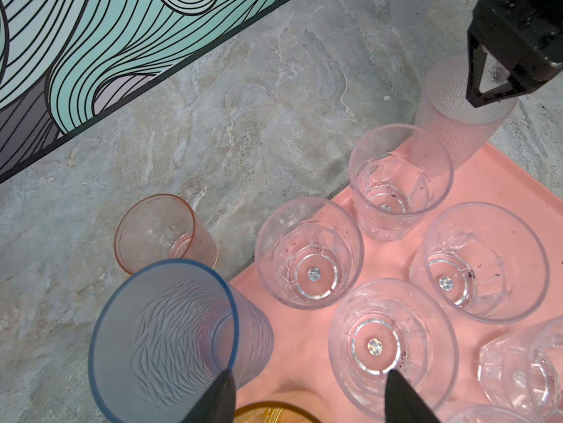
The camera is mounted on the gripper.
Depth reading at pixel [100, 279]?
about 34 centimetres

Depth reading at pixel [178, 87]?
about 45 centimetres

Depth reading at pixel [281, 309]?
about 29 centimetres

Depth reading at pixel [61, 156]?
about 43 centimetres

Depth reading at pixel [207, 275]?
about 17 centimetres

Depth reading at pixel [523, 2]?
about 16 centimetres

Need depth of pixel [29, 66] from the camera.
about 40 centimetres

